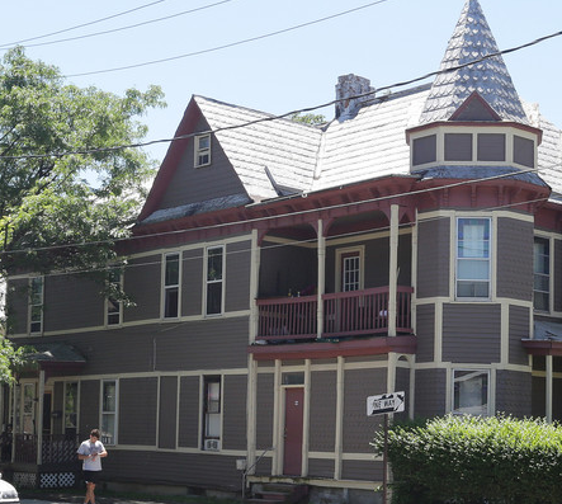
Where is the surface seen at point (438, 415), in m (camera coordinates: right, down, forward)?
(3.47, 3.61, 25.87)

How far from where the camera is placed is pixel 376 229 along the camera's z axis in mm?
28763

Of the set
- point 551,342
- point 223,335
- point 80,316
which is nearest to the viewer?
point 551,342

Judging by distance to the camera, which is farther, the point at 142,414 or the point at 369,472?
the point at 142,414

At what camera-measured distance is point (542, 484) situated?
20.9 m

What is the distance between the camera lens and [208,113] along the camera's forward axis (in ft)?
106

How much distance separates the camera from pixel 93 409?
35.7 meters

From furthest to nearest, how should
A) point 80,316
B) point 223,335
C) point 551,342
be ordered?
point 80,316
point 223,335
point 551,342

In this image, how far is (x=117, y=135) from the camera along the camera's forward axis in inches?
1320

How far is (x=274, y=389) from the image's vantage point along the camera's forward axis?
96.5ft

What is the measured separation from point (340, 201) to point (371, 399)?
9119 millimetres

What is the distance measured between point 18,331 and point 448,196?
60.9 ft

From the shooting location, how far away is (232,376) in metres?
30.6

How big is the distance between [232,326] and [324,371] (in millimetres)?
3592

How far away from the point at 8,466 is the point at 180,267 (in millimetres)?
8576

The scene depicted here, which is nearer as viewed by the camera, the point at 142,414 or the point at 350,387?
the point at 350,387

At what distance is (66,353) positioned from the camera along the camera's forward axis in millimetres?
35948

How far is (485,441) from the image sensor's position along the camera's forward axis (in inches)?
863

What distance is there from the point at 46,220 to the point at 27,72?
13.9 feet

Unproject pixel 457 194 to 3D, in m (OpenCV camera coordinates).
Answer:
(3.97, -1.29, 26.50)

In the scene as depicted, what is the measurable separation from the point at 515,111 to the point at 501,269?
4033mm

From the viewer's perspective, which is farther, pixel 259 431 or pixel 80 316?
pixel 80 316

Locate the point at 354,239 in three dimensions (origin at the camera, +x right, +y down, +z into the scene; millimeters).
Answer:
(1869, -322, 29932)
